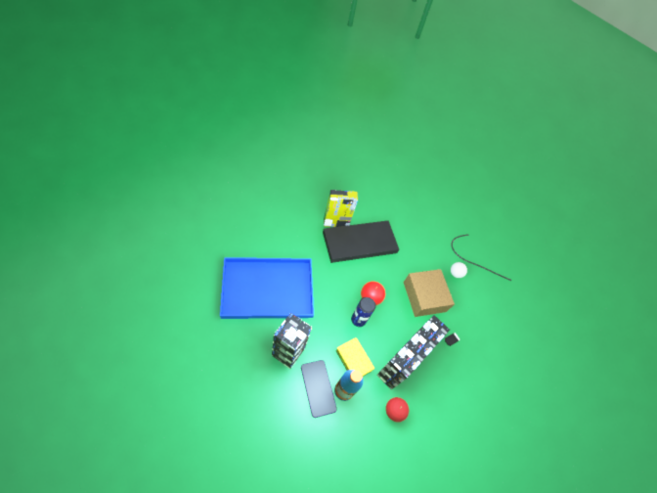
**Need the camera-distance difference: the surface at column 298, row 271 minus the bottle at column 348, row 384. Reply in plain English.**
It's 0.31m deeper.

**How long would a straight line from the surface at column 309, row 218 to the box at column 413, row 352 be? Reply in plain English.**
The distance is about 0.64m.

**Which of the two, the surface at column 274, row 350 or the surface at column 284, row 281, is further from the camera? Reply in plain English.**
It would be the surface at column 284, row 281.

